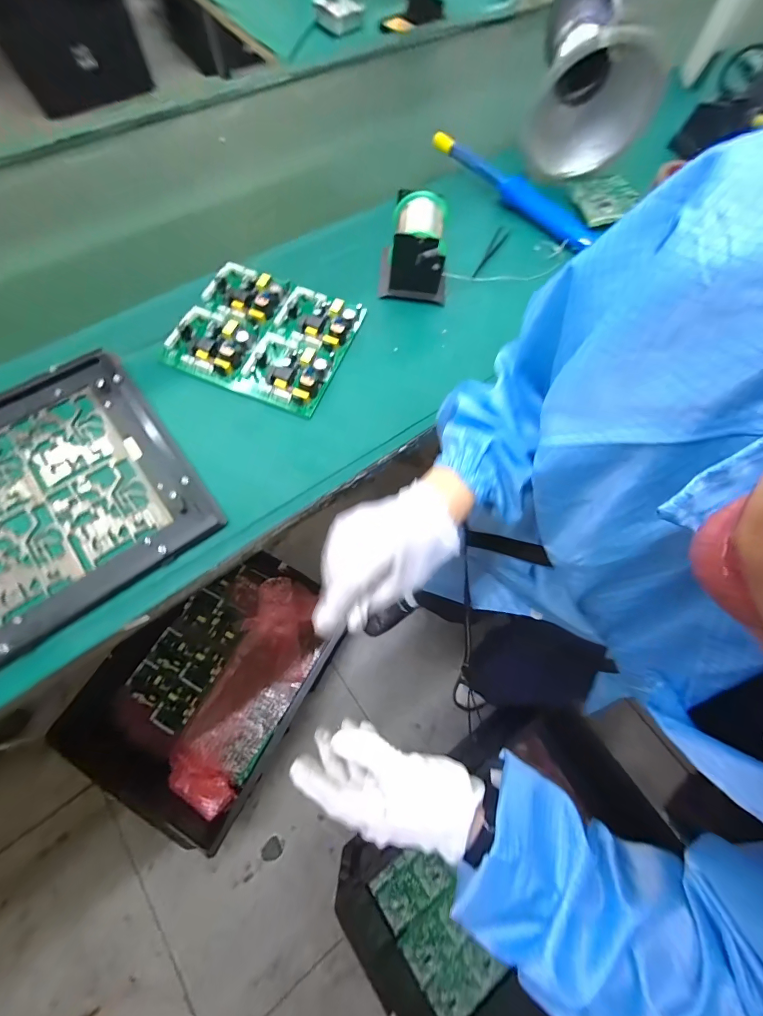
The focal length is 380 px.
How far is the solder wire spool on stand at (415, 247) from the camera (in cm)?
48.7
